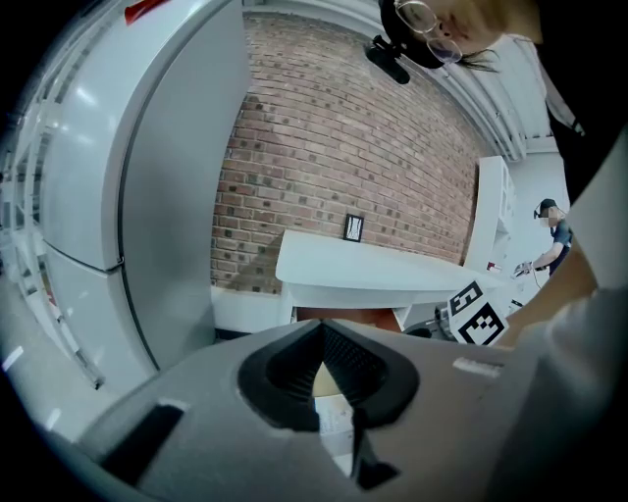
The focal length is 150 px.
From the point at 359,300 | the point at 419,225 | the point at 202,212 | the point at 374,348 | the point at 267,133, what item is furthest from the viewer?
the point at 419,225

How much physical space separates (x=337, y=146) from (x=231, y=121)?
560 mm

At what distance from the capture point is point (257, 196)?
2.307ft

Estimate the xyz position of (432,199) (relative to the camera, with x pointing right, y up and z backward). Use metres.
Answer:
(0.890, 0.380, -0.974)

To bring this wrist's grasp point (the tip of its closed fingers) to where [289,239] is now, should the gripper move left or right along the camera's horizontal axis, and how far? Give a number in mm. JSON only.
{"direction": "left", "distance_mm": 110}

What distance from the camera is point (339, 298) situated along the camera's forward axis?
11.21 inches

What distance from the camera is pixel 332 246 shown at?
54.5cm

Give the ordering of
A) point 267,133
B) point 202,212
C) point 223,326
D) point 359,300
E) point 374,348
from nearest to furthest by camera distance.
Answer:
point 374,348
point 359,300
point 202,212
point 267,133
point 223,326

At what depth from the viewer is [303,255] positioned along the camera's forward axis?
0.33m

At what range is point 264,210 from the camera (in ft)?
2.38

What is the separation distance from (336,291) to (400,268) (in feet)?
0.81

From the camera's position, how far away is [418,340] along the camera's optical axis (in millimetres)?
62

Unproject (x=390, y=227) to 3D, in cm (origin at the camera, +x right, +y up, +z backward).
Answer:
(46.9, 13.0, -92.7)

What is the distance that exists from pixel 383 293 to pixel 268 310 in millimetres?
769

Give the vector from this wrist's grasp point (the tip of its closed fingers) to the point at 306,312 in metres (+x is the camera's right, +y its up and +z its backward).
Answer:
(-0.041, -0.113, -0.248)

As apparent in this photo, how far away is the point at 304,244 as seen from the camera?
46.6cm

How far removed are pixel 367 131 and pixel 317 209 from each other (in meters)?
0.59

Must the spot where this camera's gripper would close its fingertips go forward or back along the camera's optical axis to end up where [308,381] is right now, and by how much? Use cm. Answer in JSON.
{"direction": "back", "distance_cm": 3.3}

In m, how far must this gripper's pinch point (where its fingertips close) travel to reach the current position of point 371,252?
0.54

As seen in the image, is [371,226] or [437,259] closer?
[371,226]

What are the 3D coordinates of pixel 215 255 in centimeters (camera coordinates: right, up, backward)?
(-57.1, -4.4, -71.2)

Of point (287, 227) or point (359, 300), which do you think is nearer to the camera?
point (359, 300)

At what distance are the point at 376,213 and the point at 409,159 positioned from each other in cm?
49.3

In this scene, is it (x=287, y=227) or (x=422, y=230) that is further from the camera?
(x=422, y=230)

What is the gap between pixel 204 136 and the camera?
0.36 metres

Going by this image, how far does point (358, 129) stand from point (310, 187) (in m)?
0.48

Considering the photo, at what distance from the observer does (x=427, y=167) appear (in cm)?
90.3
